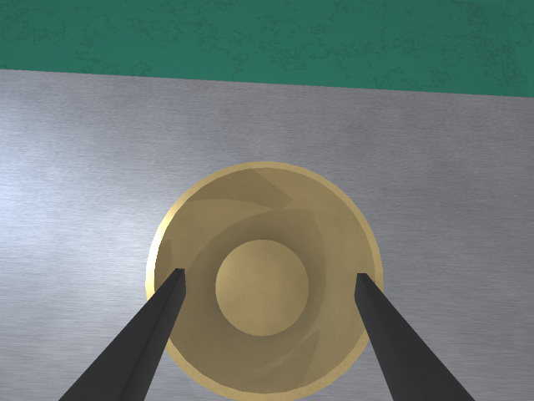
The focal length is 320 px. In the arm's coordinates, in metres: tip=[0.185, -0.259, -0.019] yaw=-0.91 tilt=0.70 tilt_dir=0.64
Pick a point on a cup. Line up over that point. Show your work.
Cup: at (265, 281)
Spot straight below the gripper: (265, 294)
Gap right in the picture ~ 0.001 m
Gap up in the picture ~ 0.008 m
Picture right, in the arm's axes = (cos(yaw), sin(yaw)) = (cos(-0.91), sin(-0.91)) = (0.614, -0.790)
Picture up, in the arm's axes = (-sin(yaw), cos(yaw)) = (0.790, 0.614)
Move = gap right * picture right + gap up * picture up = 0.001 * (0.614, -0.790) + 0.008 * (0.790, 0.614) = (0.007, 0.004) m
Goal = tip + move = (0.185, -0.259) + (0.007, 0.004) = (0.192, -0.255) m
Distance to move = sqrt(0.007**2 + 0.004**2) = 0.008 m
Lined up to begin with (within 0.02 m)? 0.008 < 0.02, so yes
